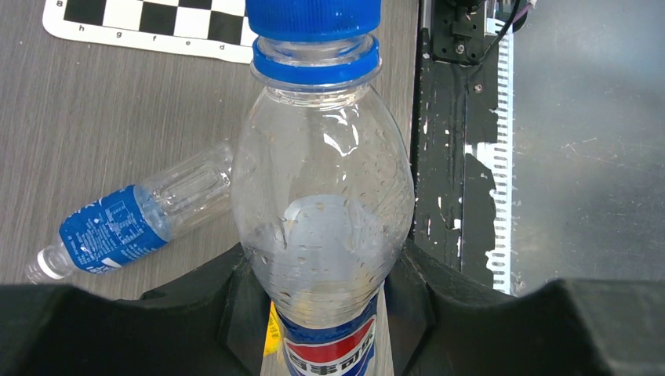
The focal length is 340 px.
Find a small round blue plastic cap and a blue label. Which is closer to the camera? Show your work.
Small round blue plastic cap: pixel (285, 19), depth ≈ 6.5 cm
Blue label: pixel (109, 238), depth ≈ 29.3 cm
Comparison: 6.5 < 29.3
Answer: small round blue plastic cap
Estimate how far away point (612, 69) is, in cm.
47.3
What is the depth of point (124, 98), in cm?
36.5
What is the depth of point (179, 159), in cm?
36.7
